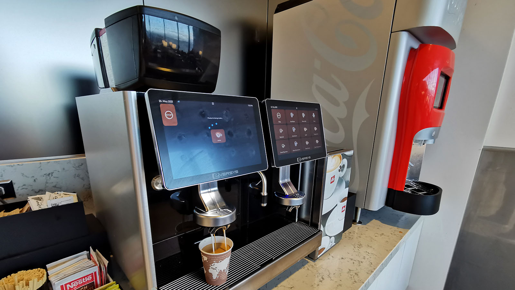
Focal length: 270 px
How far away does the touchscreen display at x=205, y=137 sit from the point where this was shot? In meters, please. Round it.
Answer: 0.52 meters
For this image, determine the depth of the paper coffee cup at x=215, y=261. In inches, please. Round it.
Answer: 21 inches
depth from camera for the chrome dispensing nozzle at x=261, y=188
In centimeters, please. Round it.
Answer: 72 centimeters
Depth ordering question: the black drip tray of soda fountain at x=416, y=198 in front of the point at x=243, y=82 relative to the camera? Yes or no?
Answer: yes
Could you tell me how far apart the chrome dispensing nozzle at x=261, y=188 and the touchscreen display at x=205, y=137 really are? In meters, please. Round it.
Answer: 0.26 meters
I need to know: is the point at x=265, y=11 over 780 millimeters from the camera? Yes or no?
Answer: yes
